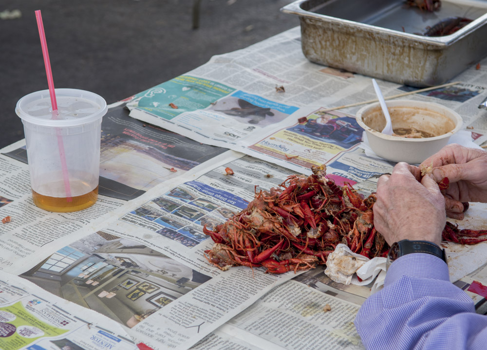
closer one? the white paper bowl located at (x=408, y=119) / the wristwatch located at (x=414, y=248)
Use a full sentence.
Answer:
When the white paper bowl located at (x=408, y=119) and the wristwatch located at (x=414, y=248) are compared by distance to the camera, the closer is the wristwatch.
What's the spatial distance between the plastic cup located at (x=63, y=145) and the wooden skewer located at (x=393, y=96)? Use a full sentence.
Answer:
The plastic cup located at (x=63, y=145) and the wooden skewer located at (x=393, y=96) sit about 59.6 centimeters from each other.
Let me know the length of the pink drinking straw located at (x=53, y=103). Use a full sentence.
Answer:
At full length, the pink drinking straw located at (x=53, y=103) measures close to 23.7 centimeters.
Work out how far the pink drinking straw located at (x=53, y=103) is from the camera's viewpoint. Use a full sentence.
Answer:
The depth at the pink drinking straw located at (x=53, y=103) is 93.5 centimeters.
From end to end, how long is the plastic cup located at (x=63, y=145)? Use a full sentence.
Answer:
Based on the photo, the length of the plastic cup located at (x=63, y=145) is estimated at 15.3 centimeters.
